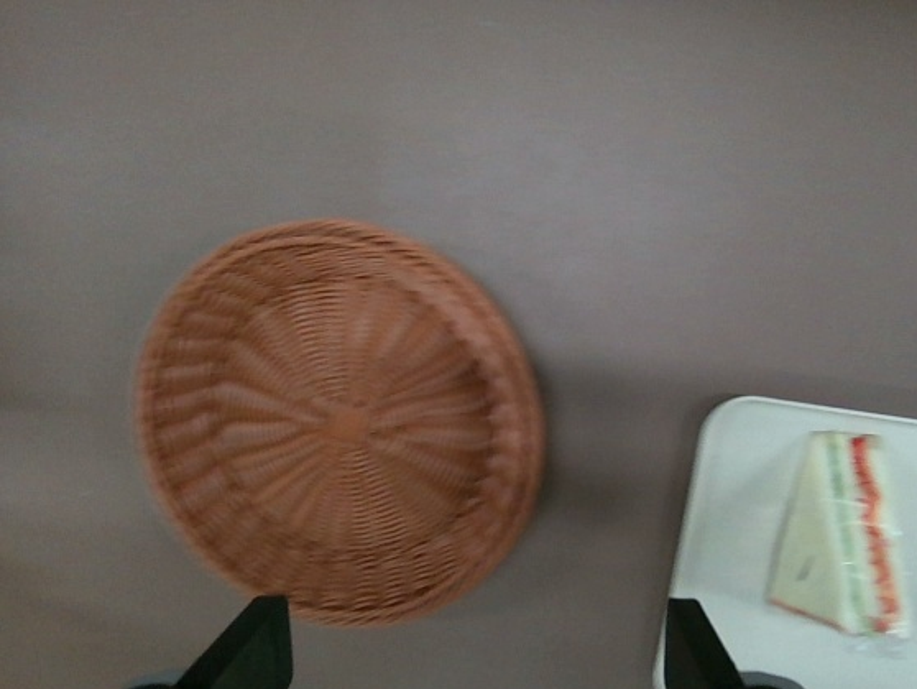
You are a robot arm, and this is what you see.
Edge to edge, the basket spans 0.290 m.
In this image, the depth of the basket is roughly 0.485 m.
